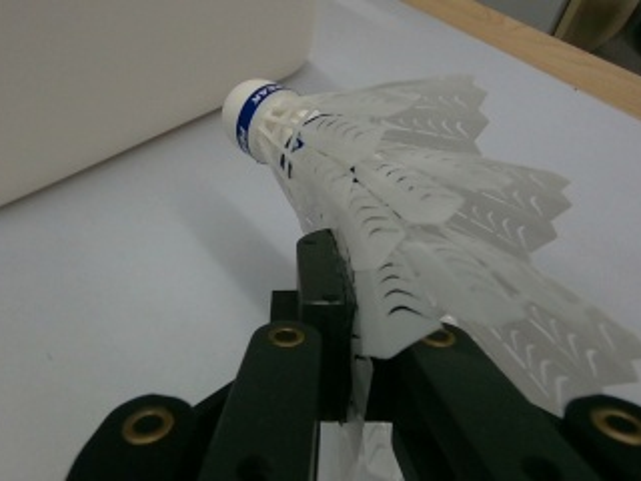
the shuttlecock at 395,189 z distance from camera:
104 millimeters
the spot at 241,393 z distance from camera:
57 millimeters
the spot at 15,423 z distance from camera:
151 millimeters
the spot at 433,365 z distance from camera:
66 millimeters
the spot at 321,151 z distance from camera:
120 millimeters
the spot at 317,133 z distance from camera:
124 millimeters
